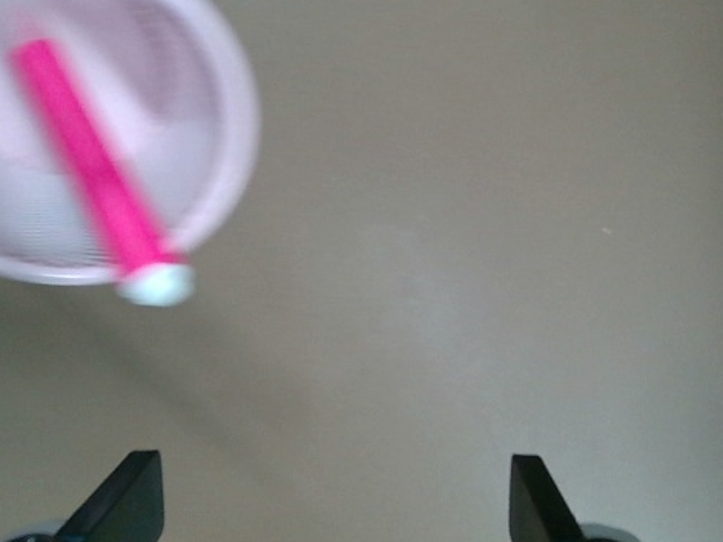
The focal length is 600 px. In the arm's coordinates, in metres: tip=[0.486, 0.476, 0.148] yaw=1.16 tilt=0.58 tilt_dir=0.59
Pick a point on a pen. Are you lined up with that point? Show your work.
Pen: at (89, 151)
Going straight down, the gripper lands at: (202, 263)
Gap right in the picture ~ -0.043 m
Gap up in the picture ~ 0.075 m
Picture right, in the arm's axes = (cos(yaw), sin(yaw)) = (cos(1.16), sin(1.16)) = (0.399, 0.917)
Picture up, in the arm's axes = (-sin(yaw), cos(yaw)) = (-0.917, 0.399)
Move = gap right * picture right + gap up * picture up = -0.043 * (0.399, 0.917) + 0.075 * (-0.917, 0.399) = (-0.086, -0.010) m
New position = tip + move = (0.486, 0.476) + (-0.086, -0.010) = (0.400, 0.466) m
Distance to move = sqrt((-0.086)**2 + (-0.010)**2) = 0.087 m
Lined up (within 0.02 m)? 0.087 >= 0.02, so no
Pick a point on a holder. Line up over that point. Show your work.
Holder: at (197, 52)
Going straight down, the gripper lands at: (202, 263)
Gap right in the picture ~ 0.000 m
Gap up in the picture ~ 0.101 m
Picture right, in the arm's axes = (cos(yaw), sin(yaw)) = (cos(1.16), sin(1.16)) = (0.399, 0.917)
Picture up, in the arm's axes = (-sin(yaw), cos(yaw)) = (-0.917, 0.399)
Move = gap right * picture right + gap up * picture up = 0.000 * (0.399, 0.917) + 0.101 * (-0.917, 0.399) = (-0.093, 0.040) m
New position = tip + move = (0.486, 0.476) + (-0.093, 0.040) = (0.393, 0.516) m
Distance to move = sqrt((-0.093)**2 + 0.040**2) = 0.101 m
Lined up already (within 0.02 m)? 0.101 >= 0.02, so no
